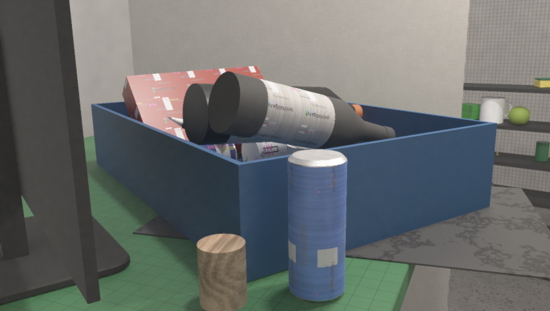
Please report the distance between the lens and the can at <316, 224>.
42.1 centimeters
Please report the distance between the lens and the cylinder at <222, 272>.
41.9 centimeters
Please report the distance between the lens and the bottle at <286, 115>.
59.8 centimeters
Please report the distance between the lens and pixel <41, 207>.
41.3 centimeters
